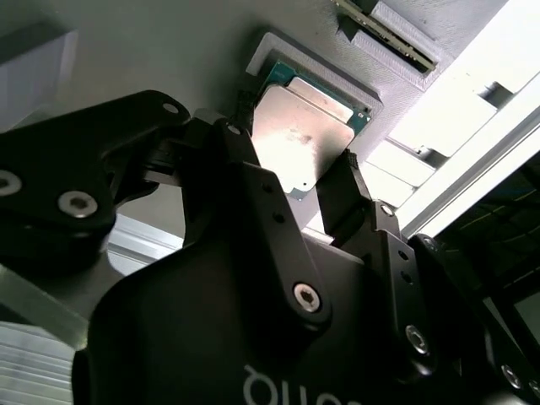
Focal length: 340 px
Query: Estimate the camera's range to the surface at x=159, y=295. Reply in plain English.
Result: Along the camera's viewing axis, the surface at x=159, y=295 is 6.2 cm out.
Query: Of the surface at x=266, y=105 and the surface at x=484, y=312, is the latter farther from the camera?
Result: no
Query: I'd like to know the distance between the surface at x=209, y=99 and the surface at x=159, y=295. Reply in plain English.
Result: The 3D distance between the surface at x=209, y=99 and the surface at x=159, y=295 comes to 11.3 cm.
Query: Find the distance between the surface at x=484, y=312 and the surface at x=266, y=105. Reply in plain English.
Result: In the real scene, the surface at x=484, y=312 and the surface at x=266, y=105 are separated by 10.6 cm, point to point.
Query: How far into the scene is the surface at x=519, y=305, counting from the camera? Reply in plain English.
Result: From the look of it, the surface at x=519, y=305 is 106.2 cm from the camera.
